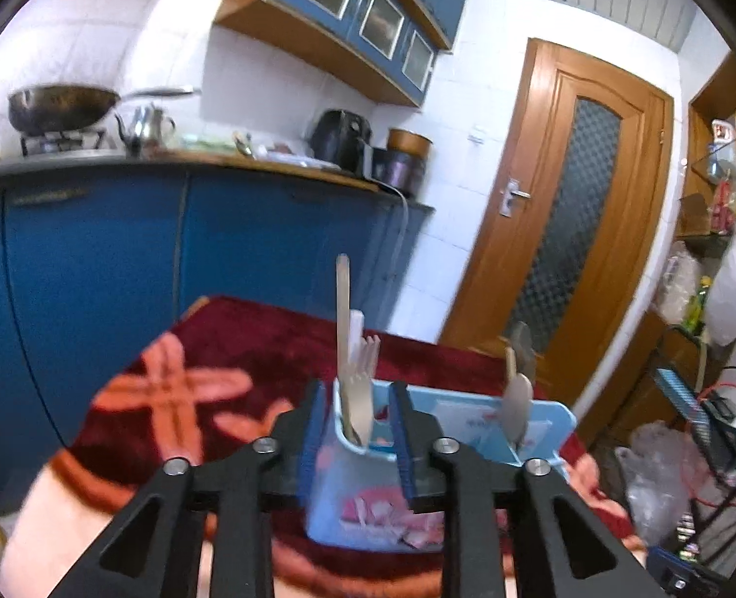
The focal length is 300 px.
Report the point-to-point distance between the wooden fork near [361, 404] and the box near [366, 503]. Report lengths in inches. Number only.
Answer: 2.2
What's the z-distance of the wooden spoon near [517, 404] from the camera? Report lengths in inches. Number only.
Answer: 6.7
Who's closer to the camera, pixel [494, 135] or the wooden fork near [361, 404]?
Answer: wooden fork near [361, 404]
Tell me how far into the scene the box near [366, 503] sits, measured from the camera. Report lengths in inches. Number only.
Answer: 5.3
